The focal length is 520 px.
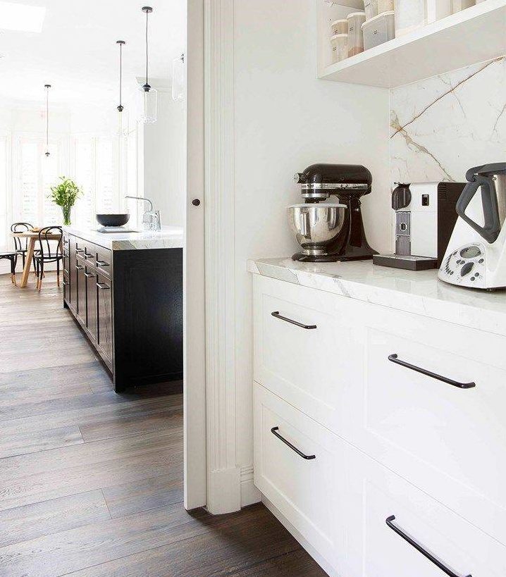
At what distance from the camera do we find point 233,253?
183 centimetres

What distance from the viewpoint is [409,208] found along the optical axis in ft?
5.42

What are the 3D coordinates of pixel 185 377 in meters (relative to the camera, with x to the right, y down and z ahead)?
(-0.24, 0.32, 1.86)

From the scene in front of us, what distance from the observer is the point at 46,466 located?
2.24 metres

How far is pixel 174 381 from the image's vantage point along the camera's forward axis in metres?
3.36

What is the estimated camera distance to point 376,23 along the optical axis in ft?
5.49

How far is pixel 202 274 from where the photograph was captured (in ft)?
6.02

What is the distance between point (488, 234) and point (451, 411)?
0.40 metres

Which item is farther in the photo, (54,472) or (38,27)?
(38,27)

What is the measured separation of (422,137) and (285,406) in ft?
3.62

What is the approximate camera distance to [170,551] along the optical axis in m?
1.65

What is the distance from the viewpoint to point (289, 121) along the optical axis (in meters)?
1.88

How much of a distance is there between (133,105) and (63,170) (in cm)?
284

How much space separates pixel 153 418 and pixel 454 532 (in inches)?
77.6

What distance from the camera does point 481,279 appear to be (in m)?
1.13

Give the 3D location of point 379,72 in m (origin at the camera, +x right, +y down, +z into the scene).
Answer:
(0.44, -0.76, 1.84)

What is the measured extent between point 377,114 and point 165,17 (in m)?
3.33

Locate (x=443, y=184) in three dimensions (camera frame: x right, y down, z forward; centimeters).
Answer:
(56, -31, 154)

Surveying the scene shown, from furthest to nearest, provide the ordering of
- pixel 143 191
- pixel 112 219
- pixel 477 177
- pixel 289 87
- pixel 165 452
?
pixel 143 191 > pixel 112 219 > pixel 165 452 > pixel 289 87 > pixel 477 177

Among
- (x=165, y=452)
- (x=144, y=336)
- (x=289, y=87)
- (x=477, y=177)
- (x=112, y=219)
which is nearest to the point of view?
(x=477, y=177)

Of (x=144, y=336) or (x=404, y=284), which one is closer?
(x=404, y=284)

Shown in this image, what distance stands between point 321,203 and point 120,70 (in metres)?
5.47

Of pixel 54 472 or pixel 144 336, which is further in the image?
pixel 144 336
